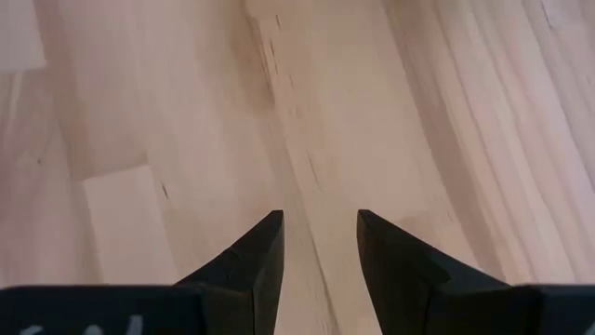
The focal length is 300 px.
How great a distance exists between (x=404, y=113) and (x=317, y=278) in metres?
0.145

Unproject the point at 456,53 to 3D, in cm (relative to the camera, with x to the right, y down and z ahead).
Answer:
(14.1, -10.1, 25.9)

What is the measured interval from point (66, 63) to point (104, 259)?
130mm

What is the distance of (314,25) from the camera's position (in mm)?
236

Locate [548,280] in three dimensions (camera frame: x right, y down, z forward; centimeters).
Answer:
(20.8, 9.1, 24.4)

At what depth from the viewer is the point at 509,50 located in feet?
0.890

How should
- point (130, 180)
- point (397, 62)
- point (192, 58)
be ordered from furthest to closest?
point (397, 62), point (192, 58), point (130, 180)

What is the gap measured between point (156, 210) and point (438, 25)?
27.2 centimetres

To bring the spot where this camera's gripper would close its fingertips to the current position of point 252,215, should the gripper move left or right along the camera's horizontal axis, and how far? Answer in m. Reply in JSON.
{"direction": "left", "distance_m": 0.040}

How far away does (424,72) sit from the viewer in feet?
0.819

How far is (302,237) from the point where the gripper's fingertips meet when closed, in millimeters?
103

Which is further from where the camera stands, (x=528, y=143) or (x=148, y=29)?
(x=528, y=143)

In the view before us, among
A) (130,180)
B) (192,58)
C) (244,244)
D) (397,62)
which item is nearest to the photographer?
(244,244)

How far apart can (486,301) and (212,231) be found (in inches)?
6.85

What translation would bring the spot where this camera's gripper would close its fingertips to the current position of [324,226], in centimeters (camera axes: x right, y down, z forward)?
(1.1, 2.2, 10.3)

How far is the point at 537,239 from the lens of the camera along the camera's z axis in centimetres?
24.8

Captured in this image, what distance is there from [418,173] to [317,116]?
0.091 metres

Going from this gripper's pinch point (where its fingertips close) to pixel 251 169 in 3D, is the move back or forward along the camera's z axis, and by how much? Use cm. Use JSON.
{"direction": "forward", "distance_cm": 9.9}

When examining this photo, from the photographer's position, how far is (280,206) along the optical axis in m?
0.208

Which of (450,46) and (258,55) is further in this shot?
(450,46)

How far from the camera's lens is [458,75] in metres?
0.256

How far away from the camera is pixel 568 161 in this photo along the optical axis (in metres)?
0.267

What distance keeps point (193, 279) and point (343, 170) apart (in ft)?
0.563

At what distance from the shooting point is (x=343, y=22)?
242 mm

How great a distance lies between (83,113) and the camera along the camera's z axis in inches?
7.61

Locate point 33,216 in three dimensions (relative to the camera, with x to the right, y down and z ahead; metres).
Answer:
(-0.158, 0.028, 0.179)
